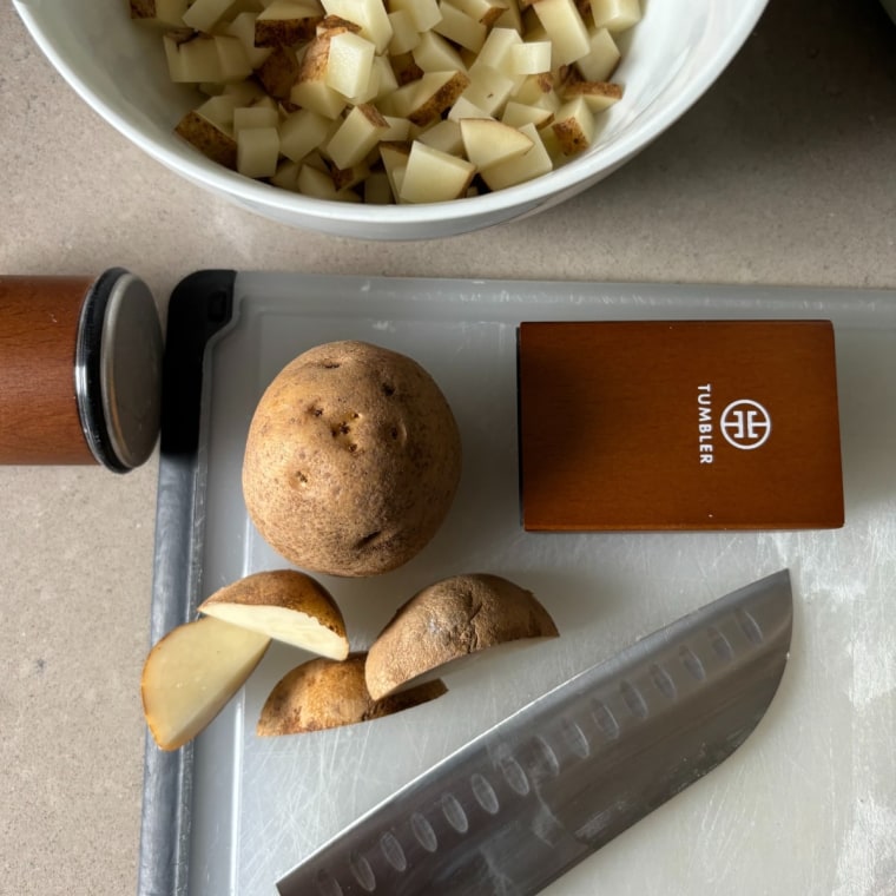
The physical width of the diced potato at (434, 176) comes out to 2 cm.
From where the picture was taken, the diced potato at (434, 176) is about 43 cm away.
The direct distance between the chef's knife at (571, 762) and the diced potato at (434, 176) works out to 19 cm.
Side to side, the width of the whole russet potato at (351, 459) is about 7 cm.
